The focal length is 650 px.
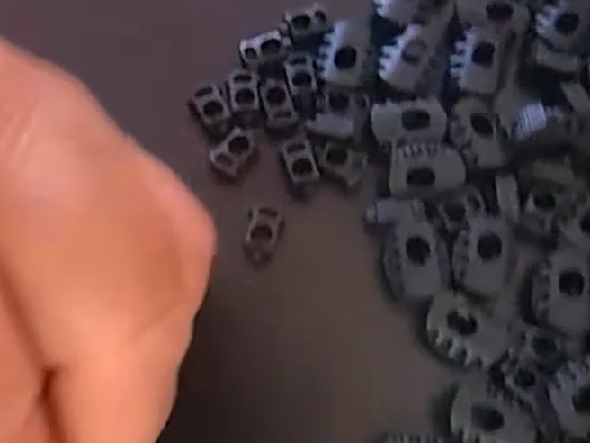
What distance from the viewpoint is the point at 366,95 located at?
191 mm

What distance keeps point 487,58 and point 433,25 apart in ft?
0.062

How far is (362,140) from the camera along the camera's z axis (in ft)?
0.616

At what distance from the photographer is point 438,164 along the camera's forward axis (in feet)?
0.601

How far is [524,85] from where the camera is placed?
0.193 m

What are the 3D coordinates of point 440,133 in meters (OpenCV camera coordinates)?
(0.041, -0.025, 0.187)

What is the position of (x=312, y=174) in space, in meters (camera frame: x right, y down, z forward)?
(0.005, -0.013, 0.184)

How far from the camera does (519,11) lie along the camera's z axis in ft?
0.658

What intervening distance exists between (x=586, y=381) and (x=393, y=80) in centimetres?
9.5

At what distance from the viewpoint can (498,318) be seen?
6.82 inches

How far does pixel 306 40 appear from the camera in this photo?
7.73 inches

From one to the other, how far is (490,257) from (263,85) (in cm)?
8.0

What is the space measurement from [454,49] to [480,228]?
0.054m

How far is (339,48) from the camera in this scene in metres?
0.192

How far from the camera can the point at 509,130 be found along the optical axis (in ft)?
0.612

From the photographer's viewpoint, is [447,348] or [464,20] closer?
[447,348]

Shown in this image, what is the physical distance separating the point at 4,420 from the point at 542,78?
0.171 meters

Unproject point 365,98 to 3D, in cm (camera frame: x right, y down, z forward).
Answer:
(2.0, -3.6, 19.1)

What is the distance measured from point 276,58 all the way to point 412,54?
0.040m

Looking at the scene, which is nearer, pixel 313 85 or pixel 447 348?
pixel 447 348
